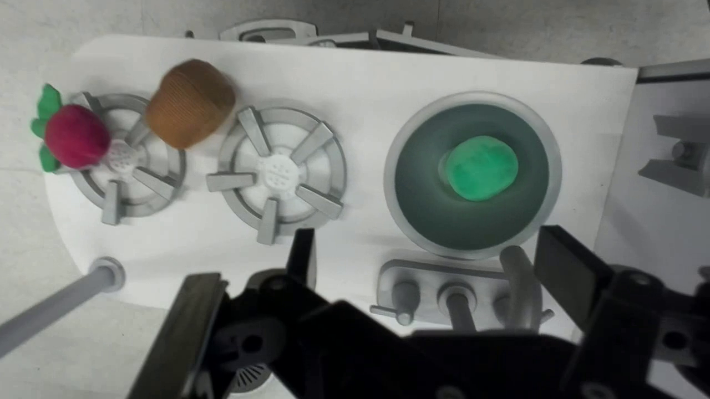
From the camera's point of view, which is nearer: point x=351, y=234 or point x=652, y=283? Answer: Point x=652, y=283
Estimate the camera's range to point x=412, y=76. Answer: 418mm
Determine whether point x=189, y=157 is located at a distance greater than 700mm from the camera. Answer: No
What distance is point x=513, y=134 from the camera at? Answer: 423mm
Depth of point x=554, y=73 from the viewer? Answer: 406mm
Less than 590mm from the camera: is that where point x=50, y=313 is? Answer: Yes
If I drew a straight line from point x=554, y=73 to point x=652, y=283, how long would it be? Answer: 347mm
